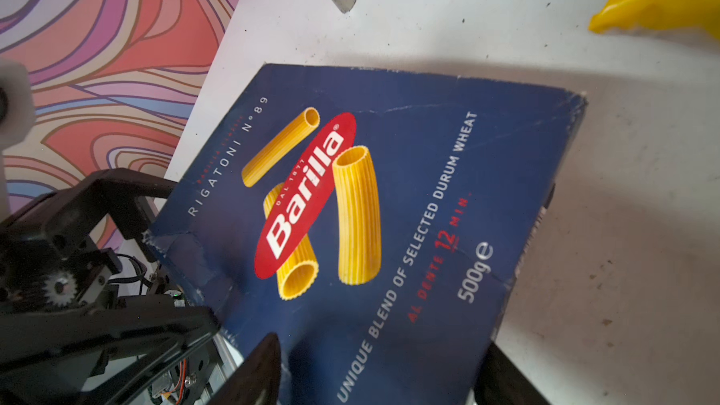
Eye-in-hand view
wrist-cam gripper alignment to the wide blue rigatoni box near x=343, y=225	Left by 0.9 centimetres, up by 2.6 centimetres.
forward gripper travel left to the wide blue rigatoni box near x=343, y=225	3.1 centimetres.
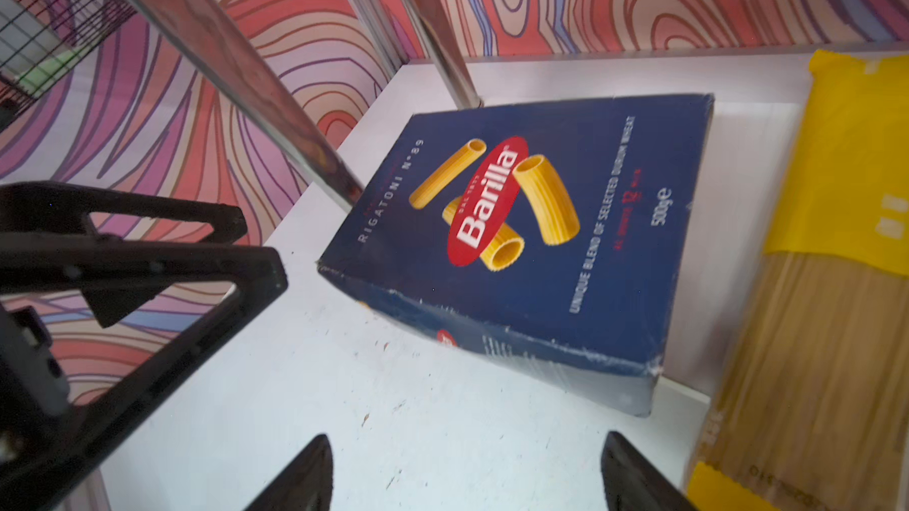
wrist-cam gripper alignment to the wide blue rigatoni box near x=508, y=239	Right by 2.6 centimetres, up by 1.8 centimetres.
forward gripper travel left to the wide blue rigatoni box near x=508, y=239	9.5 centimetres.
